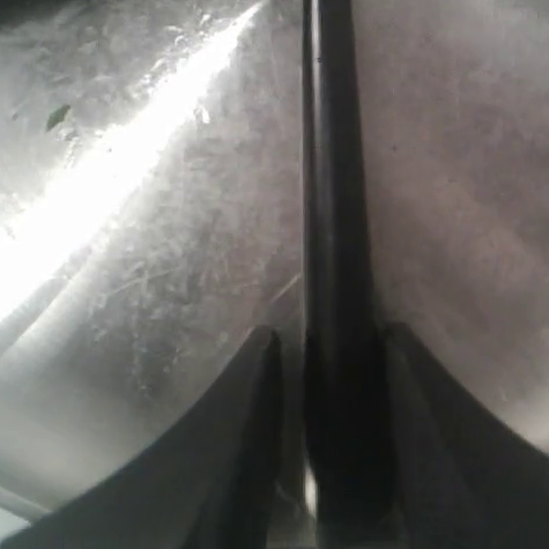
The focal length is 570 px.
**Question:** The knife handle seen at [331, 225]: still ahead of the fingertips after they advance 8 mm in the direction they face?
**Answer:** yes

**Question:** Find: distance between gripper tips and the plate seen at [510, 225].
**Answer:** about 2.2 in

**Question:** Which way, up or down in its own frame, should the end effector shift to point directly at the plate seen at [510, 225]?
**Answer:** up

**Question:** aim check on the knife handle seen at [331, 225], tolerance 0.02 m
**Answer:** no

